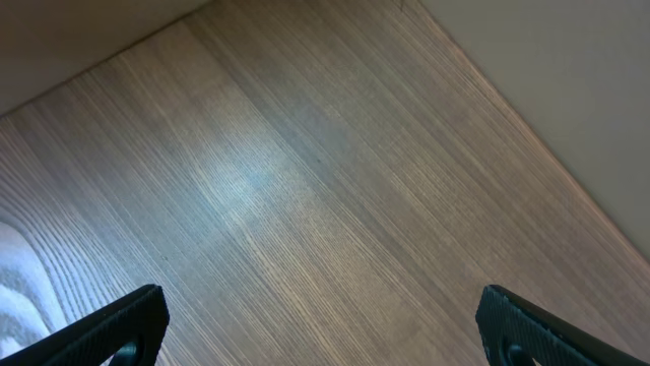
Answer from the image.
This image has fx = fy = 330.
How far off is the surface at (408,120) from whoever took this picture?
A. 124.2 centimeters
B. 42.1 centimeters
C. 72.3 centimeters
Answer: B
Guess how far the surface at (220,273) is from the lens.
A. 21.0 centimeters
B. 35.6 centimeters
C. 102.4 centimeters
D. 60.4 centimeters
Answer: B
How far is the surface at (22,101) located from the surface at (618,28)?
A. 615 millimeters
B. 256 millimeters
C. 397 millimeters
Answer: A
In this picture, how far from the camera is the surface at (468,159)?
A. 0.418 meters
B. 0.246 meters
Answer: A
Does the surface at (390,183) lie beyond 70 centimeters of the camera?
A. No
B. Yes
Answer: A
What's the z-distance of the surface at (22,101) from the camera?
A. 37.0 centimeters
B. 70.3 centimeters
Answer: A
